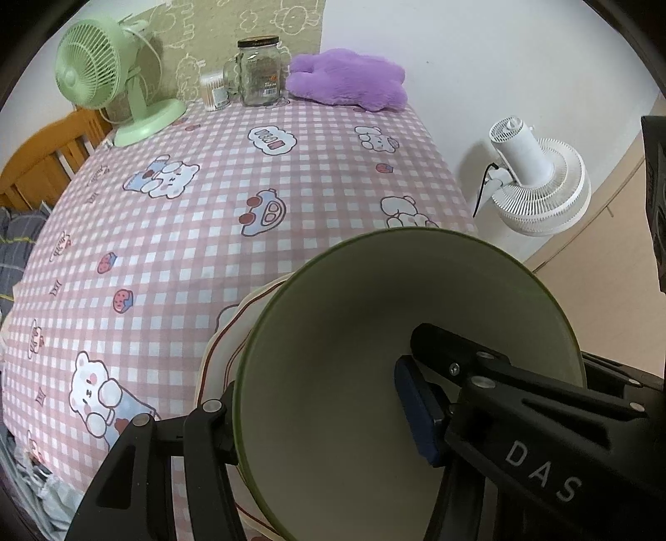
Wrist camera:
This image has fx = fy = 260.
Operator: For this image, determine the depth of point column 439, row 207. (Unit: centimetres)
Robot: Close to 28.4cm.
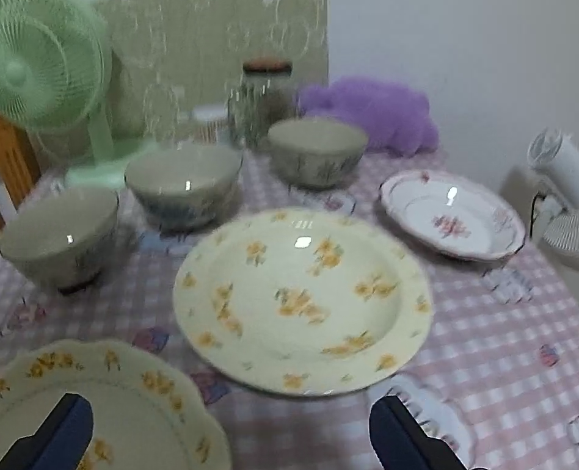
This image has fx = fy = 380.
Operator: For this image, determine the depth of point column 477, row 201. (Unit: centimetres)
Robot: Close to 43.9cm.
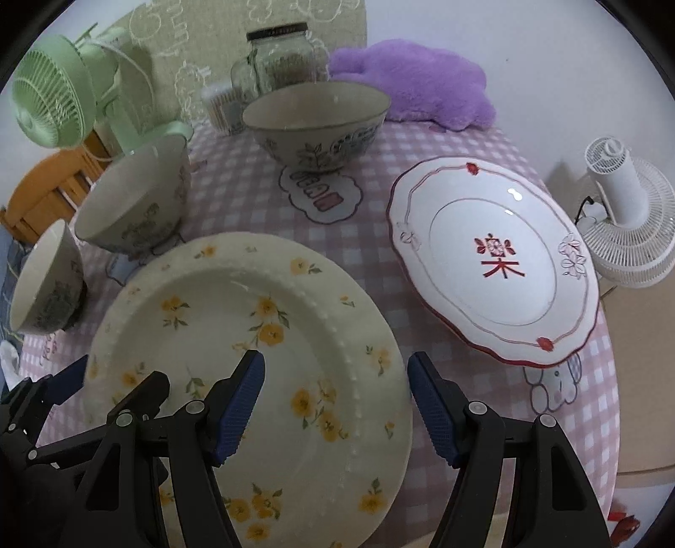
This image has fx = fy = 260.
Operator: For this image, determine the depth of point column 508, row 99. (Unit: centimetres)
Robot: Close to 27.9cm.
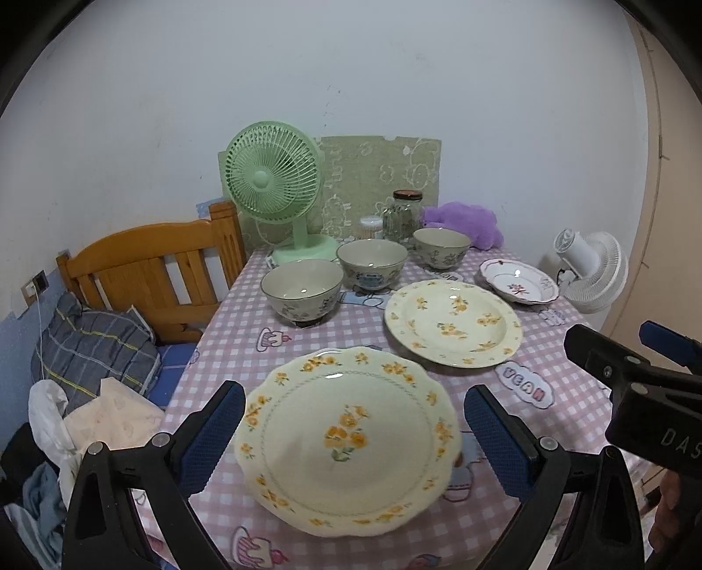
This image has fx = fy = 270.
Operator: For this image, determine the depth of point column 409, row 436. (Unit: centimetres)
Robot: Close to 24.2cm.
